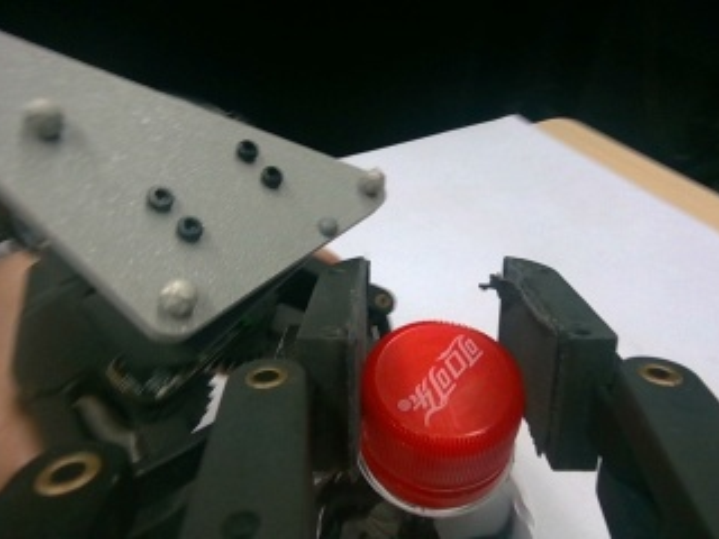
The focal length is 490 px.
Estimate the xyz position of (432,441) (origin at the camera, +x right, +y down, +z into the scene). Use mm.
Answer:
(11, 26, 74)

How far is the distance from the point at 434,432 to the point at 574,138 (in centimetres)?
59.4

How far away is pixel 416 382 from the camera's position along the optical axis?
80 mm

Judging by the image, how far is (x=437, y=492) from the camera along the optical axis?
7.7cm

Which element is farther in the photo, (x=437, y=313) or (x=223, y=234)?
(x=437, y=313)

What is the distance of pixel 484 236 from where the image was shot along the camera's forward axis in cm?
43.8

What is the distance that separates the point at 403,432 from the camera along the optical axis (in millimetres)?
75

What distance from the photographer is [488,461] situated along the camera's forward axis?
7.6cm

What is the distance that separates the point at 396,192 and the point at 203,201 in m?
0.419

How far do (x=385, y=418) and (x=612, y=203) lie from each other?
0.471m

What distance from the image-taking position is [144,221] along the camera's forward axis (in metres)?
0.087

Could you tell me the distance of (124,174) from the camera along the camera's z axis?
3.47 inches

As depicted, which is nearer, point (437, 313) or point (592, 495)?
point (592, 495)

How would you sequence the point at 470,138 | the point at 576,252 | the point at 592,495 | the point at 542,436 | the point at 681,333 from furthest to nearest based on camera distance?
1. the point at 470,138
2. the point at 576,252
3. the point at 681,333
4. the point at 592,495
5. the point at 542,436

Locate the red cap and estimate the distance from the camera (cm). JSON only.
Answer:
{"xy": [441, 407], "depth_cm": 7.7}

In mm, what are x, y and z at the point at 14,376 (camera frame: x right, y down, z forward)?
(-80, 25, 119)

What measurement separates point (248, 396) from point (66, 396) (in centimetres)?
7.9

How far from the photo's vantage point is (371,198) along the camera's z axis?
11.1 centimetres
